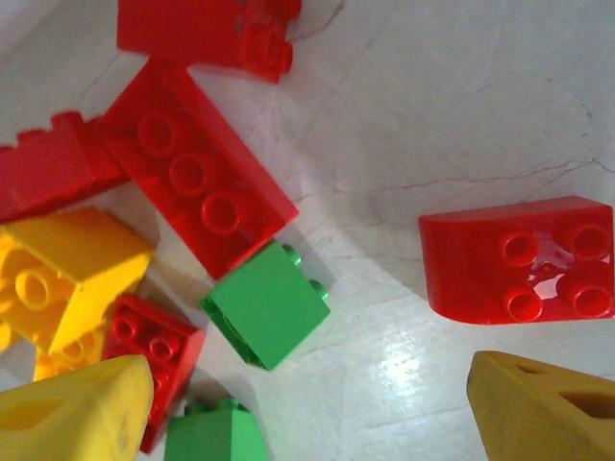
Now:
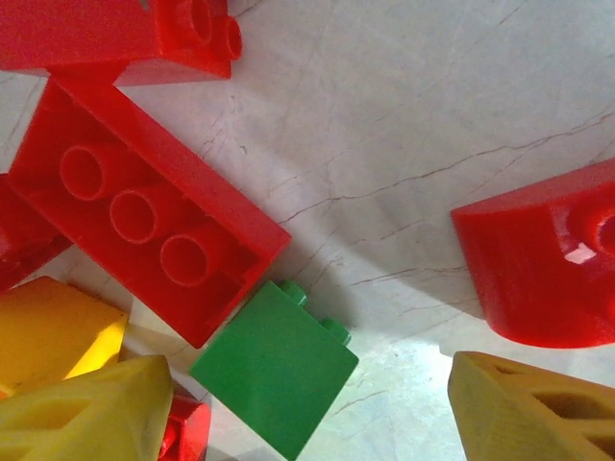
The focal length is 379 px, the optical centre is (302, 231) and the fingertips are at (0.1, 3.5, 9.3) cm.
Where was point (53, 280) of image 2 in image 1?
[97, 211]
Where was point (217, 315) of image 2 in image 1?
[234, 259]
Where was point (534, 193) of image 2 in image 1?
[478, 215]
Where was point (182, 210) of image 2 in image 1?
[226, 177]
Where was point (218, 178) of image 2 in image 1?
[253, 158]
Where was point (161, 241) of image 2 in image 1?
[205, 197]
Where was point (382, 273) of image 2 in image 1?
[360, 253]
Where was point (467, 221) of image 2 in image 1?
[430, 225]
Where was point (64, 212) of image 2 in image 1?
[134, 161]
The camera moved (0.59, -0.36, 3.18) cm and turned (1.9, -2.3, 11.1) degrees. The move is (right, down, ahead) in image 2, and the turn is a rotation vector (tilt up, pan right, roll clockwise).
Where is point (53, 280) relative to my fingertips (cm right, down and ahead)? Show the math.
Same point in image 1: (97, 211)
Lens distortion: small
Without the rotation = (97, 211) rotated by (-1.9, 2.3, -11.1) degrees = (117, 261)
Disparity in x = 117 - 53 = 64 px
Pixels from centre = 117 - 302 = -185 px
Depth = (focal length · move right - pixels from centre · move ahead) / disparity = (379 · 0.59 - (-185) · 3.18) / 64 = (223.61 - (-588.3)) / 64 = 811.91 / 64 = 12.7 cm
Right of the camera ≈ -8.5 cm
Down from the camera ≈ 1.7 cm
Offset = (right, down, depth) - fingertips = (-8.5, 1.7, 12.7) - (0.1, 3.5, 9.3) = (-8.6, -1.8, 3.4) cm
Would closing now pinch that exact spot? no
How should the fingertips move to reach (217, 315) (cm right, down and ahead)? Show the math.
Same point in image 1: (234, 259)
Lens distortion: small
Without the rotation = (234, 259) rotated by (-1.9, 2.3, -11.1) degrees = (257, 282)
Disparity in x = 257 - 217 = 40 px
Pixels from centre = 257 - 302 = -45 px
Depth = (focal length · move right - pixels from centre · move ahead) / disparity = (379 · 0.59 - (-45) · 3.18) / 40 = (223.61 - (-143.1)) / 40 = 366.71 / 40 = 9.2 cm
Right of the camera = (x - centre x) · depth / focal length = (217 - 302) · 9.2 / 379 = -2.1 cm
Down from the camera = (y - centre y) · depth / focal length = (315 - 231) · 9.2 / 379 = 2.0 cm
Offset = (right, down, depth) - fingertips = (-2.1, 2.0, 9.2) - (0.1, 3.5, 9.3) = (-2.2, -1.5, -0.1) cm
Would closing now pinch that exact spot? maybe
